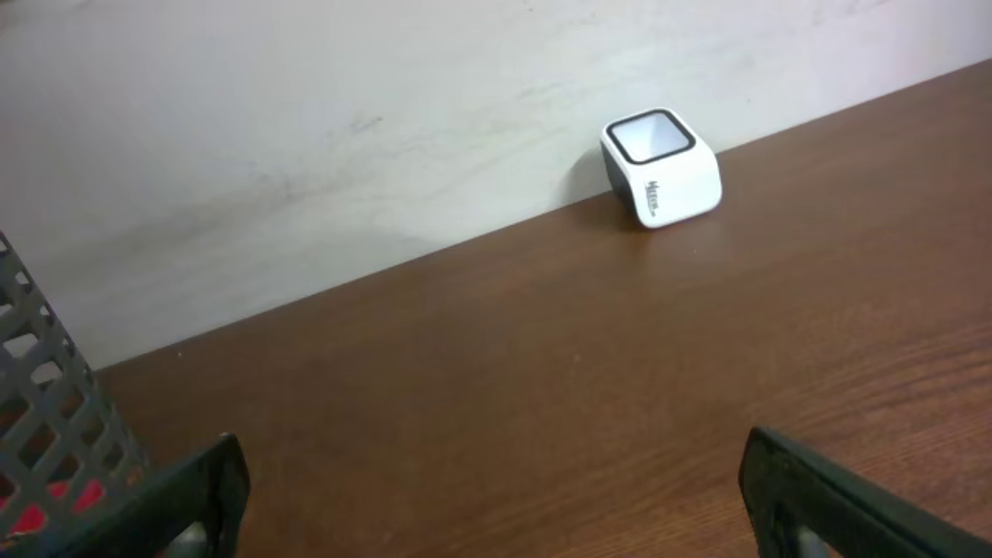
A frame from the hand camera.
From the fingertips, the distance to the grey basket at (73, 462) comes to 0.332 m.
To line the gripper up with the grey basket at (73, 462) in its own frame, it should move 0.253 m left and 0.156 m down.
